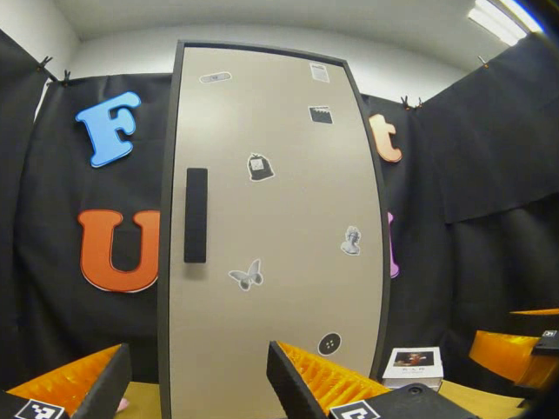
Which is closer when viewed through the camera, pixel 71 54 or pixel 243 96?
pixel 243 96

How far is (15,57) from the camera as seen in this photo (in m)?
0.468

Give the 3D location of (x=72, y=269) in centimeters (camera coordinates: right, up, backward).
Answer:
(-61.1, -20.6, -64.6)

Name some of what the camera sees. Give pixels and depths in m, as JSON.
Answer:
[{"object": "cabinet", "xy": [276, 256], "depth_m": 0.386}, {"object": "dark handle", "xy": [196, 215], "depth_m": 0.352}]

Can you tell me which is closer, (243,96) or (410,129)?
(243,96)

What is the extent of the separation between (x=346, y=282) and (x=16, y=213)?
0.955m

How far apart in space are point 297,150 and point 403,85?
1608 millimetres

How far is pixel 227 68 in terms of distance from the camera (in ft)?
1.471

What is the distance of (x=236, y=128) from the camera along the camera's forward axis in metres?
0.415

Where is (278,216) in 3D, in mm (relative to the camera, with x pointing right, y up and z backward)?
(-1, -11, -400)

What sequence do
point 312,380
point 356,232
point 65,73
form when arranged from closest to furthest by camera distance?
point 312,380, point 356,232, point 65,73

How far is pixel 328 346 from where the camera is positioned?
386mm

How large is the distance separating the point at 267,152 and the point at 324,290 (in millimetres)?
251

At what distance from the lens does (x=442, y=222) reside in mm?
1007

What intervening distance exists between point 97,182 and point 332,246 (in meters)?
0.749

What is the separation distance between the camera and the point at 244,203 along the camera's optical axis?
15.29 inches

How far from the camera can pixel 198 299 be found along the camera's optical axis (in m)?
0.339

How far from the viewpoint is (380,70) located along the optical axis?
60.43 inches
